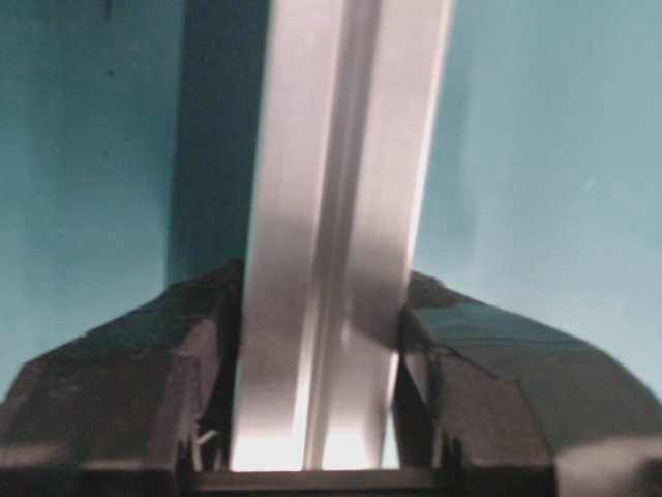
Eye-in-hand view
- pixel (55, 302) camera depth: 17.4 cm
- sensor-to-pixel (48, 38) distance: 16.0 cm
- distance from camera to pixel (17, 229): 17.0 cm
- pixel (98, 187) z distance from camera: 16.9 cm
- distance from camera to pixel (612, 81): 17.8 cm
